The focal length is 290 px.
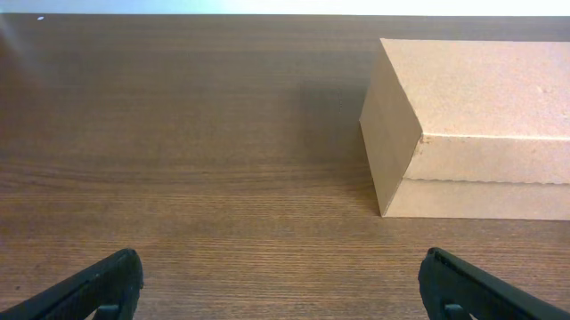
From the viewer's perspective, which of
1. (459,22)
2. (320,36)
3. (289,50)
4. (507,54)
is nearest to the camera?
(507,54)

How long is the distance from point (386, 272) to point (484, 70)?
0.18 metres

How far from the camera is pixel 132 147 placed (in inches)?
12.43

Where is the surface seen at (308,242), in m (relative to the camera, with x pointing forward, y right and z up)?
(0.242, 0.019, -0.068)

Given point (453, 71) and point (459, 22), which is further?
point (459, 22)

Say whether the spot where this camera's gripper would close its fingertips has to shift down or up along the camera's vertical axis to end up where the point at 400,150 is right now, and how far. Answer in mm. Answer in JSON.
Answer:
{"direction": "up", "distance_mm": 41}

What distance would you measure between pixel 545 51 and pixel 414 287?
23.6cm

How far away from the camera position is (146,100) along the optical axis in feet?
1.23

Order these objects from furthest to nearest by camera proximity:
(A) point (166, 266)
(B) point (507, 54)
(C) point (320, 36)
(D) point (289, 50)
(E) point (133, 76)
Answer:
(C) point (320, 36) → (D) point (289, 50) → (E) point (133, 76) → (B) point (507, 54) → (A) point (166, 266)

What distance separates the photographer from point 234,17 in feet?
1.81

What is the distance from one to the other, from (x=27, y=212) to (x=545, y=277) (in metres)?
0.44

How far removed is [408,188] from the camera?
22.4 centimetres

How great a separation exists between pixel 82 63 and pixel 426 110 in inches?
19.11

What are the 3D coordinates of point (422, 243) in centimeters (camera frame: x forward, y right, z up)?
(24.2, 11.4, -6.9)

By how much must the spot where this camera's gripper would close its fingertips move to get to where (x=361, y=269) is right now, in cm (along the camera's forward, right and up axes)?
(13.2, 6.0, -5.2)

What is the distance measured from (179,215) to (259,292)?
0.10 metres

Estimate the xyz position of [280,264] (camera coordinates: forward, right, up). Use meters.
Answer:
(0.229, -0.005, -0.082)

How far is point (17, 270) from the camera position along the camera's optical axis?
0.736 ft

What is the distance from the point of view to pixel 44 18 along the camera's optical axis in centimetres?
55.0

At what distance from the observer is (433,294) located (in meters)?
0.09

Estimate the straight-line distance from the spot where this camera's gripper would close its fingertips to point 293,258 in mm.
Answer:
145

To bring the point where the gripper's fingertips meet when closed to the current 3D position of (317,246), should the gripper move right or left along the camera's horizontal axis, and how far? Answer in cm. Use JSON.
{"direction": "right", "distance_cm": 2.7}

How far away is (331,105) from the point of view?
36.6 centimetres

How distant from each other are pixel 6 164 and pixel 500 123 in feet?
1.47

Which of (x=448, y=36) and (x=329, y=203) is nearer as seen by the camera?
(x=329, y=203)

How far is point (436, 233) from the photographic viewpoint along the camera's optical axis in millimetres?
248

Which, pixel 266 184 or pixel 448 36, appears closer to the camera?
pixel 266 184
